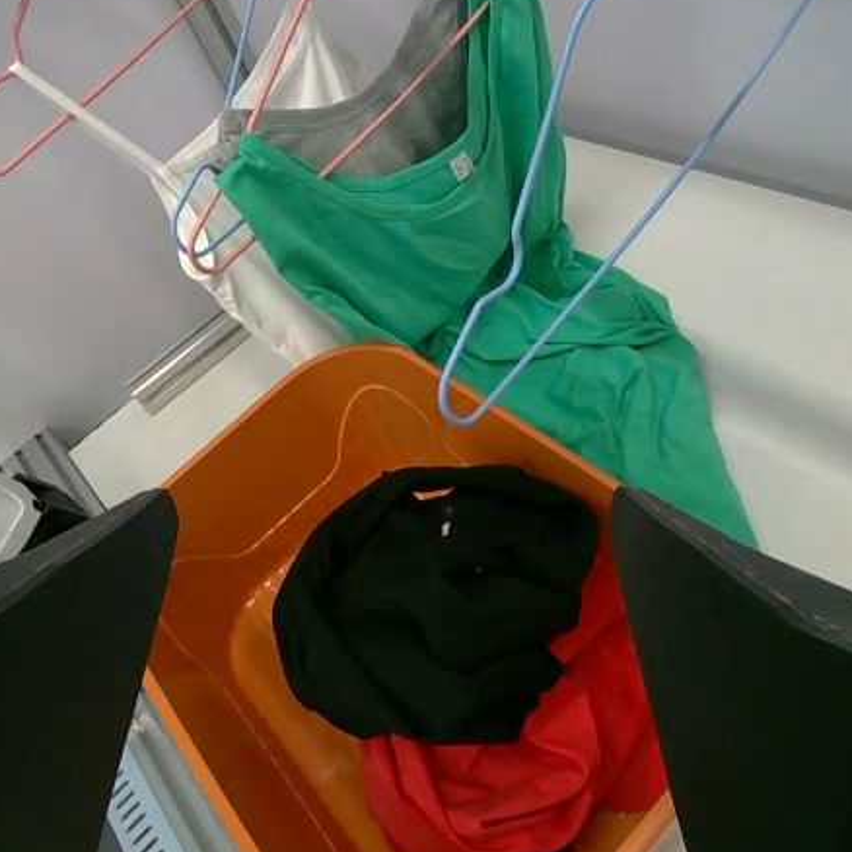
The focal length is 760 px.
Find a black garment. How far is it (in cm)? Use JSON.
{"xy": [423, 605], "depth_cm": 38.4}
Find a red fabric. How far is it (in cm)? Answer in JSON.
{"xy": [497, 806], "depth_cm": 40.5}
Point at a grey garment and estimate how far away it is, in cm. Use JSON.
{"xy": [430, 119], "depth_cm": 57.9}
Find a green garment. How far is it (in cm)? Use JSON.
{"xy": [397, 251], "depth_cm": 57.8}
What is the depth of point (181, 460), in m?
0.818
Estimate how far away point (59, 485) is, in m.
0.856
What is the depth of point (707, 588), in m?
0.104
